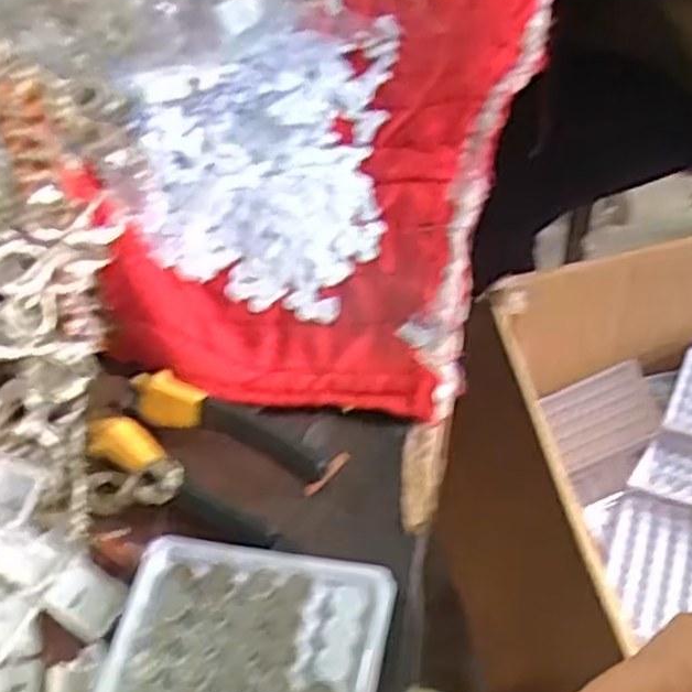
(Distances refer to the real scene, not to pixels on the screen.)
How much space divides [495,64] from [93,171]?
0.219 metres

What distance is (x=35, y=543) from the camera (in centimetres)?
33.8

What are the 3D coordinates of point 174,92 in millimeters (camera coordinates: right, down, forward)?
(-91, -135, 495)

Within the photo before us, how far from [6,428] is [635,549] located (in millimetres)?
492

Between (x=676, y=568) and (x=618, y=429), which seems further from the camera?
(x=618, y=429)

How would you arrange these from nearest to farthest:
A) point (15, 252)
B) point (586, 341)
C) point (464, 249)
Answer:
point (15, 252)
point (464, 249)
point (586, 341)

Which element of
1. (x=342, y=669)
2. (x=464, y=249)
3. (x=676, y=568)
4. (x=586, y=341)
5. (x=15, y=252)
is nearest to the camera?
(x=342, y=669)

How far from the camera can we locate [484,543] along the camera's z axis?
2.152 feet

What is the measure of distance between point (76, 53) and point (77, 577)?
1.013 feet

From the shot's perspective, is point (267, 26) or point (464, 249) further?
point (267, 26)

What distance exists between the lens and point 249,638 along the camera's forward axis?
0.303 m

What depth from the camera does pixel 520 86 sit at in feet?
1.539

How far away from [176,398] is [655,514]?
45.6cm

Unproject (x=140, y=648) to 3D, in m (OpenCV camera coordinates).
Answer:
(-0.076, 0.112, 0.310)

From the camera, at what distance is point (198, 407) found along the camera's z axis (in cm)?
36.9

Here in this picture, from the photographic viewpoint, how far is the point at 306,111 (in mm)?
469

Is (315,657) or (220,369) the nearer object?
(315,657)

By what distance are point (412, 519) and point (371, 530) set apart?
17 millimetres

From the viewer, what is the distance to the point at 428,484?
350mm

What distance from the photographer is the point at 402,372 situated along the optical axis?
0.369 meters

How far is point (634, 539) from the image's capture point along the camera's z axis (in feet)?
2.169

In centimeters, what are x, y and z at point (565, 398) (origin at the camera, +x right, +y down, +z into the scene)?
(20.8, 5.0, 79.2)

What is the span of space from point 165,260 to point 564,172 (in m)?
0.446
